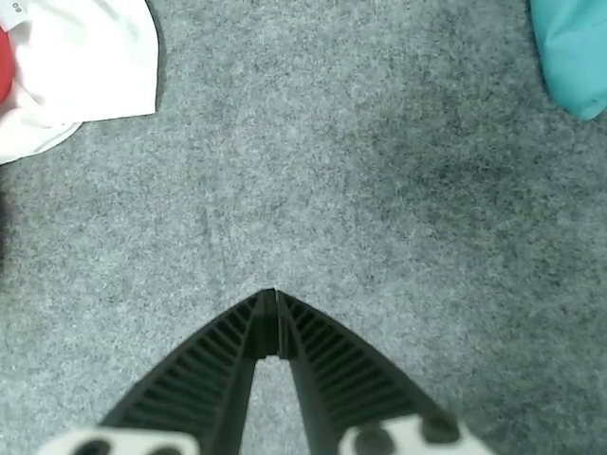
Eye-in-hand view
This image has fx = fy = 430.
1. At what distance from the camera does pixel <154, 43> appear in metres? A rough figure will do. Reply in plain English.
Around 0.24 meters.
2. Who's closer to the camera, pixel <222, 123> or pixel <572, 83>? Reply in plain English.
It's pixel <572, 83>.
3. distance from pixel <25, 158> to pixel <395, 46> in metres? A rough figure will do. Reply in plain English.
Somewhere around 0.23 meters.
